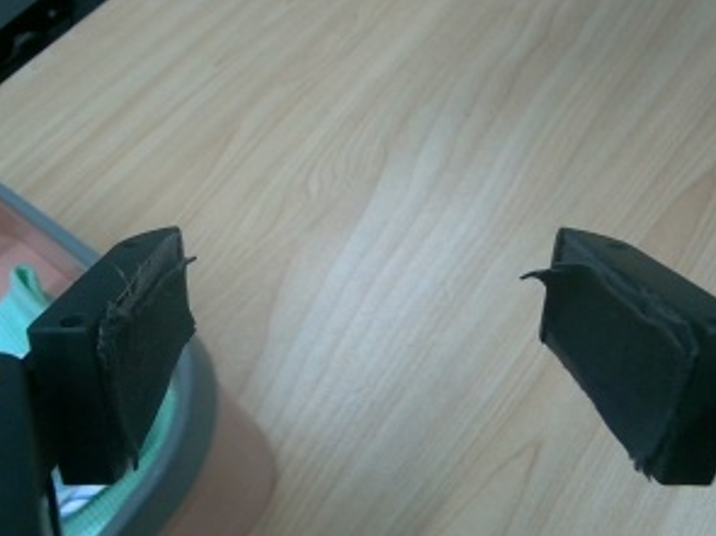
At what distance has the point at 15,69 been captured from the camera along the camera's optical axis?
1731mm

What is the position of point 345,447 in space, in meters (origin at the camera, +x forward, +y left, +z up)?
(0.204, 0.005, -0.070)

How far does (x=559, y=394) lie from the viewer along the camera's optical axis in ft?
0.654

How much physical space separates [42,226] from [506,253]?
0.184 meters

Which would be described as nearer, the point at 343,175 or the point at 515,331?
the point at 515,331

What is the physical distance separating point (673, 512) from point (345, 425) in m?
0.113

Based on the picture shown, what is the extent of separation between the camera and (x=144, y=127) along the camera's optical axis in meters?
0.343

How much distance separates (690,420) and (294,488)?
0.515 feet

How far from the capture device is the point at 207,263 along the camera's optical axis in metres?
0.268

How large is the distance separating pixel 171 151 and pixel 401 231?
0.539 feet

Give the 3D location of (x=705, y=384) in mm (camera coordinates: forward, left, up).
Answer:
(72, -46, -15)

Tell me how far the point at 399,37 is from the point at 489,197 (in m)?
0.143

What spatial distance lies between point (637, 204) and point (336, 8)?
0.805 feet

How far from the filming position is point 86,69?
0.401 m

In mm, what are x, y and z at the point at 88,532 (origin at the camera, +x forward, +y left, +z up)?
(193, 103, -101)

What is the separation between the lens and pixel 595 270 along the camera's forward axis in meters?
0.091

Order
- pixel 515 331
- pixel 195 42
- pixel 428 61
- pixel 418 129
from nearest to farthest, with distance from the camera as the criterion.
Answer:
1. pixel 515 331
2. pixel 418 129
3. pixel 428 61
4. pixel 195 42

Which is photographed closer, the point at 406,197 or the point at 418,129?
the point at 406,197

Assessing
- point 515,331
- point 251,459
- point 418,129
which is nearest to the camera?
point 251,459

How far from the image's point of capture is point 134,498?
11.7cm

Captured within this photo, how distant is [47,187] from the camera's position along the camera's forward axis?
33.0 centimetres

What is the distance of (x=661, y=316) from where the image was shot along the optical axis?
76mm
